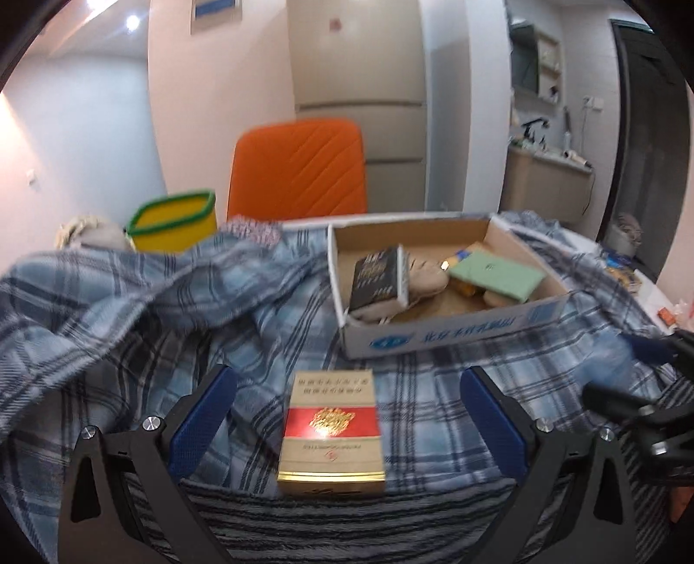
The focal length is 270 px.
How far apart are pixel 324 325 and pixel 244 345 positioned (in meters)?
0.077

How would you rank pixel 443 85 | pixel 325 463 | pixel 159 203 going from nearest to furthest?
pixel 325 463
pixel 159 203
pixel 443 85

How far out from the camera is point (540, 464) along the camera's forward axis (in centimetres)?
4.4

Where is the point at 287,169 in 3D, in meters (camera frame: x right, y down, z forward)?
(-0.142, -0.294, 0.595)

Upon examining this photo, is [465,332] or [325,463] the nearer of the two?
[325,463]

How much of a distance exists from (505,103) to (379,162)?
2.458ft

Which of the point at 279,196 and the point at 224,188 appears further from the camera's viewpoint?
the point at 224,188

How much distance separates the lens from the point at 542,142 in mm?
1303

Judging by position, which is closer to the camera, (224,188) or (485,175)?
(485,175)

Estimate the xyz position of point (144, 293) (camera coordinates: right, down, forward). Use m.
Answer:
(-0.111, 0.002, 0.116)

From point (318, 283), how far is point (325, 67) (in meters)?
0.914

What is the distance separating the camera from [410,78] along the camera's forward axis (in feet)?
2.531

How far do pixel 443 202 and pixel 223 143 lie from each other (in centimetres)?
134.1

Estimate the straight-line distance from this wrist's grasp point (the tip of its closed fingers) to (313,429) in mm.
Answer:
49

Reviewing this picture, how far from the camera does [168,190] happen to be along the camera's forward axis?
1359mm

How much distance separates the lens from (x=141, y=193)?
2.194 m

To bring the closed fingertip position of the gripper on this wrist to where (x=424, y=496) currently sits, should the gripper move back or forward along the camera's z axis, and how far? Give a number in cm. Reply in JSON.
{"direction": "back", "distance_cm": 3.1}

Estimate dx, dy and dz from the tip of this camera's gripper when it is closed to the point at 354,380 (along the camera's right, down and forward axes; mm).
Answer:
(6, 27, 43)

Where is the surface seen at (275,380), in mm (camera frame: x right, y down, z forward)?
(-51, 66, 180)

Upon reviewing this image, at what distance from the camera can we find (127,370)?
0.427ft

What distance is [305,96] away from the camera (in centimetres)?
79.0

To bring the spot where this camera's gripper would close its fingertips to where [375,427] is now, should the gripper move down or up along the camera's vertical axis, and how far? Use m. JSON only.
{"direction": "down", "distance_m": 0.043}

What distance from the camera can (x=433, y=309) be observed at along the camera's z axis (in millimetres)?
261

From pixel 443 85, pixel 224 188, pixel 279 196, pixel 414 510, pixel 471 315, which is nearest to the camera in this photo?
pixel 414 510

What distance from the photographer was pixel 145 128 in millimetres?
1780

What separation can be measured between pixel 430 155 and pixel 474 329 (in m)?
1.589

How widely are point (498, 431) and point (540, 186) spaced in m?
1.610
